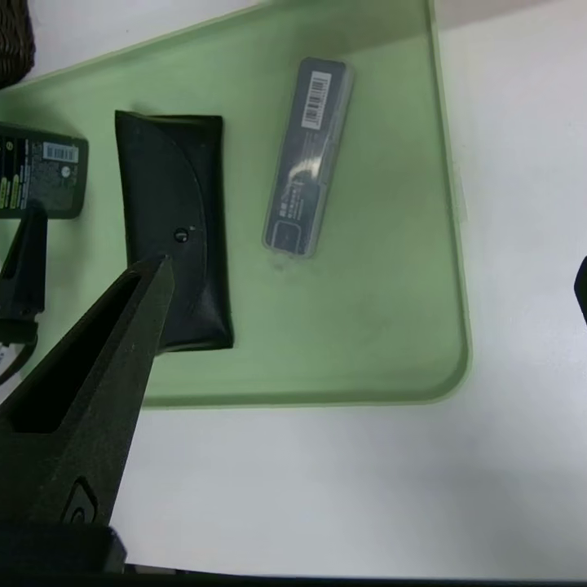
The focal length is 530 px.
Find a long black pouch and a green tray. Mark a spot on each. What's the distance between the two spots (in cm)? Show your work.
Long black pouch: at (168, 143), depth ≈ 35.4 cm
Green tray: at (349, 316), depth ≈ 35.8 cm
Offset in the image plane ≈ 16.8 cm
Depth offset = 35.8 − 35.4 = 0.4 cm
Total distance = √(offset in the image plane² + depth offset²) = √(16.8² + 0.4²) = 16.8 cm
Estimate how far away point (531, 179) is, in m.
0.31
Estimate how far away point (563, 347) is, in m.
0.31
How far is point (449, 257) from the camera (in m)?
0.33
